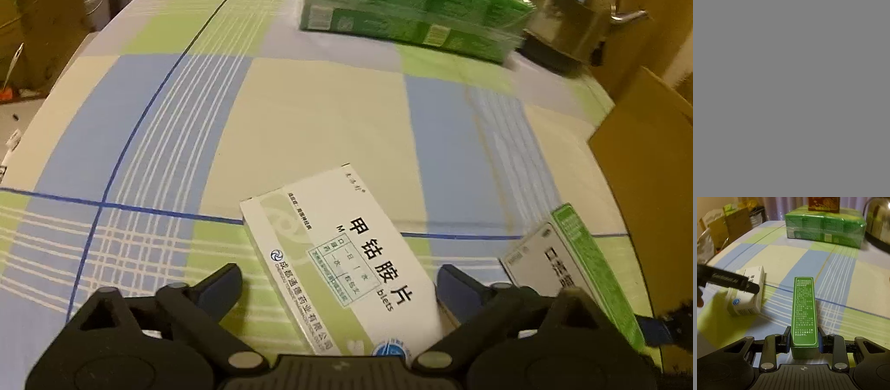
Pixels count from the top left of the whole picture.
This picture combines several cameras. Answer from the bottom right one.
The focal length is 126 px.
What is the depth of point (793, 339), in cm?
11.4
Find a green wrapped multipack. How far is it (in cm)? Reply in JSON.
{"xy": [824, 228], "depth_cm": 34.1}
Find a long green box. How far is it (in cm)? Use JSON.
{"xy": [805, 307], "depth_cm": 13.6}
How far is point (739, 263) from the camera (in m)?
0.332
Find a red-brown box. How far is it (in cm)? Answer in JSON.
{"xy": [823, 197], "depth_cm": 30.1}
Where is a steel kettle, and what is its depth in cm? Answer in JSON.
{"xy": [889, 222], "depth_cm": 28.8}
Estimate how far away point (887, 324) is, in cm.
18.7
